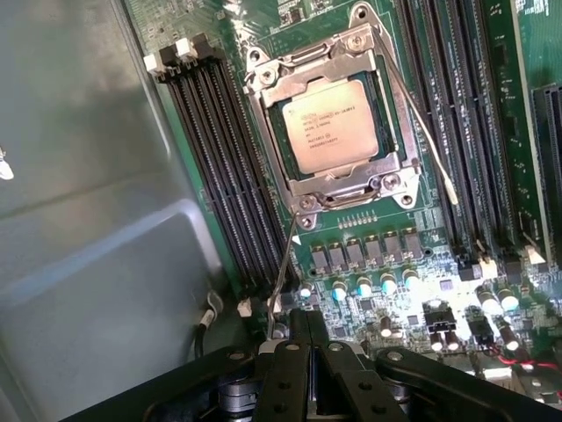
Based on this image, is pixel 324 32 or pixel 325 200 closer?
pixel 324 32

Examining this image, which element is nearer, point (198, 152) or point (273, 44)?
point (273, 44)

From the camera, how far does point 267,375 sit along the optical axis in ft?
0.290

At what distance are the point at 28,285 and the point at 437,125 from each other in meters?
0.180

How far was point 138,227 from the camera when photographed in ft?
0.551

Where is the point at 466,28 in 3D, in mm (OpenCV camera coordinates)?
(82, -82, 150)

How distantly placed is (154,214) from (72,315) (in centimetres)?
6.9

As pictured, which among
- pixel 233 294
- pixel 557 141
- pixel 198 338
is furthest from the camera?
pixel 233 294

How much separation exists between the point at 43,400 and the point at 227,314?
12.0 centimetres

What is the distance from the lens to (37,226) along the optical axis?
0.120 meters

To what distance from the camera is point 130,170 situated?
17.0 centimetres

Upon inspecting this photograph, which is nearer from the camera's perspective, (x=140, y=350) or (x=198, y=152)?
(x=140, y=350)

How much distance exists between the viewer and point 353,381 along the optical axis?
3.31 inches

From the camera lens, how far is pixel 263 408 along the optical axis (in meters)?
0.073

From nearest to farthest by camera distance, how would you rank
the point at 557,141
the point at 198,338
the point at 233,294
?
the point at 557,141 → the point at 198,338 → the point at 233,294

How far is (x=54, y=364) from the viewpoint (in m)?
0.114

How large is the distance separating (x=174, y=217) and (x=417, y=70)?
0.485 ft

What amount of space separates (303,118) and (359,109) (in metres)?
0.028

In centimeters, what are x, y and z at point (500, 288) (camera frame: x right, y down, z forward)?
(11.8, 4.0, 18.4)

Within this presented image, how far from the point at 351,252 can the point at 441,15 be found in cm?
12.2

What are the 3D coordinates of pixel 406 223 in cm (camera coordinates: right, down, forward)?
(6.8, 0.5, 18.7)

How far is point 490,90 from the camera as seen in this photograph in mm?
154

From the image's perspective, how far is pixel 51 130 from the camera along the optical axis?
13.4cm
